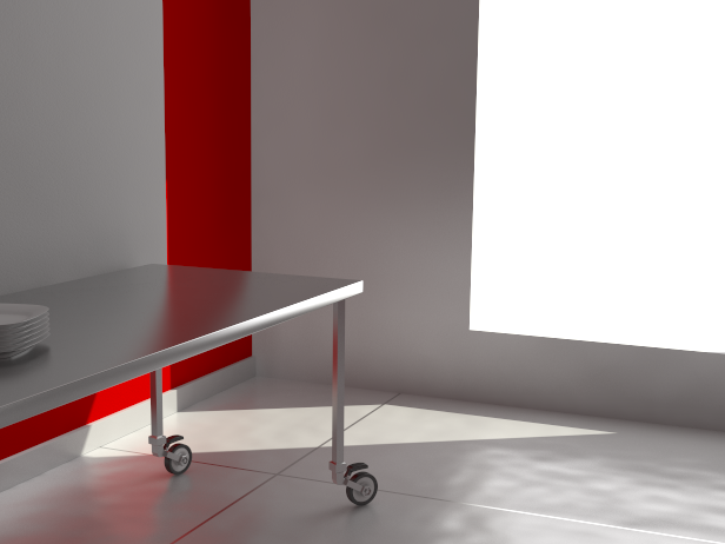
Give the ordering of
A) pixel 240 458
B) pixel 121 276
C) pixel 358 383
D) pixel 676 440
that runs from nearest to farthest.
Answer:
pixel 121 276
pixel 240 458
pixel 676 440
pixel 358 383

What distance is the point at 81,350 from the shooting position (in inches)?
81.6

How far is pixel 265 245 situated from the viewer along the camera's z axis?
179 inches

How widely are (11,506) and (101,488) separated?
274 mm

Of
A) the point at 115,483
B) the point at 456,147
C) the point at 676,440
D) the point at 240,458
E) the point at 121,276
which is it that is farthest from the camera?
the point at 456,147

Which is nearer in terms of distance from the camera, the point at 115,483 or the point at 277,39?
the point at 115,483

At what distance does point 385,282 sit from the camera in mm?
4343

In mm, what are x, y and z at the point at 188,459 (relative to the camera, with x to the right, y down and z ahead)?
(-560, 608, 3391)

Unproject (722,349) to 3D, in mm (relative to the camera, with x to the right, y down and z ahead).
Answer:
(1368, 293, 3913)

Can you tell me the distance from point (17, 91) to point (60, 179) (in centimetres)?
28

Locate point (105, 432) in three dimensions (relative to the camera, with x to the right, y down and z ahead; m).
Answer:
(-0.89, 0.56, 3.66)

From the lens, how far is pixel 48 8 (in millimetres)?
2842

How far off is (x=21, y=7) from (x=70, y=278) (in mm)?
744

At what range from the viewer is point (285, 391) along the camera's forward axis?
173 inches

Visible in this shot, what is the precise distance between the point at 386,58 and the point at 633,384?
162cm

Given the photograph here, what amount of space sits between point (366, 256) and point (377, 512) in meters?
1.52

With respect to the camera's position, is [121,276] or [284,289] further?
[121,276]

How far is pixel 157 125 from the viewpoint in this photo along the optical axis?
3.34 m

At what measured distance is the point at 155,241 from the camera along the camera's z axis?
3.37 meters

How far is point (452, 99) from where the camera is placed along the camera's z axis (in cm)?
412

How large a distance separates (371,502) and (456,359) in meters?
1.23

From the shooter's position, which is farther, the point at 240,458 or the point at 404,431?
the point at 404,431

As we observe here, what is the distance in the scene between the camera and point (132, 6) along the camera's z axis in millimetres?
3178
